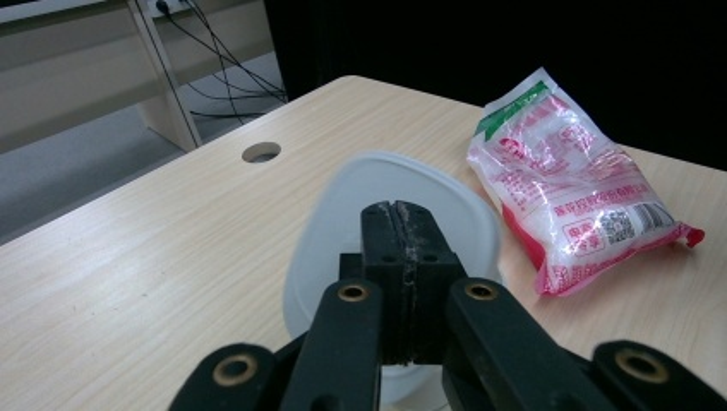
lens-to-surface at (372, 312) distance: 6.8cm
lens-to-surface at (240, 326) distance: 27.7cm
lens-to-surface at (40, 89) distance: 122.8cm
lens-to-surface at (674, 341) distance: 24.2cm
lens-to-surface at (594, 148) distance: 32.5cm
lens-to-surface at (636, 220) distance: 26.7cm
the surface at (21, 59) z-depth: 116.4cm
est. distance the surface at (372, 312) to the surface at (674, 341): 27.5cm
